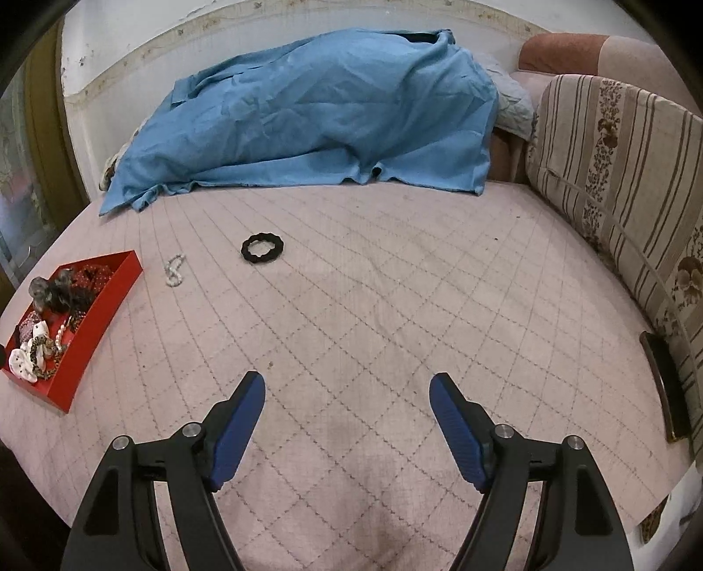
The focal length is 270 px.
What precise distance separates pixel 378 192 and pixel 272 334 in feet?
1.063

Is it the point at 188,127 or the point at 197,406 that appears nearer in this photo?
the point at 197,406

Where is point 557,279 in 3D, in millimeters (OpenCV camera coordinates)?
(273, -31, 272)

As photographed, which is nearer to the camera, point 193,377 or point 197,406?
point 197,406

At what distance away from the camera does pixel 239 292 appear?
270 millimetres

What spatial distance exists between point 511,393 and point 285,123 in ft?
1.864

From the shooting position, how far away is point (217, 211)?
411mm

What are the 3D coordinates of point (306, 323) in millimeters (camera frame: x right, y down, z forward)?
(-37, 19, 239)

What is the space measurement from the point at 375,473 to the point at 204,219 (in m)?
0.435

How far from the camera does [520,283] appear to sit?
266 millimetres

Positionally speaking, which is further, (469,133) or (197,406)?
(469,133)

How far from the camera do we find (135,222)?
42.1 centimetres

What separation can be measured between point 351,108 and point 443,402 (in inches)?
20.84

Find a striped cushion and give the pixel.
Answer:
(615,176)

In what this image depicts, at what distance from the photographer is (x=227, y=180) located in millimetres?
501

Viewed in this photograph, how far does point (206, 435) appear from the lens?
6.7 cm

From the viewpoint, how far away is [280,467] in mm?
147

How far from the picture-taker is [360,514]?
4.94 inches
